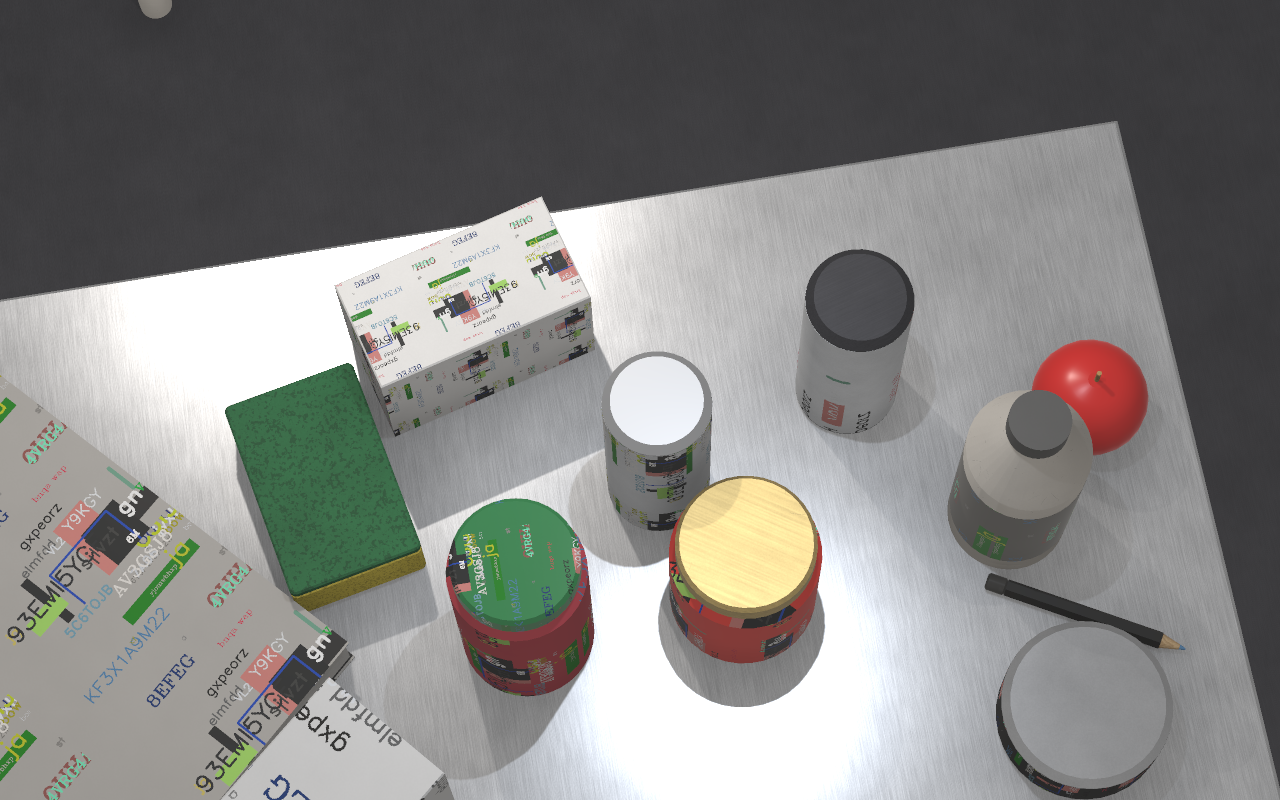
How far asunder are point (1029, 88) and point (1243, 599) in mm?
487

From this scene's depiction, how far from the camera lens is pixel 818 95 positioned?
2.549m

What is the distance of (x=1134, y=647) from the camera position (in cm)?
145.4

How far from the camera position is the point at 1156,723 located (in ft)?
4.729

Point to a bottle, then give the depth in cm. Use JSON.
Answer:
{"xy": [1019, 478], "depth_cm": 139.5}

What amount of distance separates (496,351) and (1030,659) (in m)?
0.310

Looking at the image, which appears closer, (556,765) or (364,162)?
(556,765)

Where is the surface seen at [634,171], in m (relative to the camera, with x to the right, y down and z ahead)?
(-0.005, -0.198, 2.528)

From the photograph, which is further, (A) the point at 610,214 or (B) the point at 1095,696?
(A) the point at 610,214

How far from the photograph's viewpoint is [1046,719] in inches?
56.80

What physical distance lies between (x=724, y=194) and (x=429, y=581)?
10.43 inches

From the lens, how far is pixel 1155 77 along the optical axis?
8.369 feet

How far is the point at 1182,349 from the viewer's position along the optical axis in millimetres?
2468

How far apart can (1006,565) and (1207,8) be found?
3.931ft

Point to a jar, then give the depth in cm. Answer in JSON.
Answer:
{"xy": [521, 596], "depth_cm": 136.0}

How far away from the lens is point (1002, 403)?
1.413 metres

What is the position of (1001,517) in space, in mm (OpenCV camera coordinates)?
(176, 57, 1426)

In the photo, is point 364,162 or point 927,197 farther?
point 364,162

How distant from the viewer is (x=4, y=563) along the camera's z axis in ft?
4.862
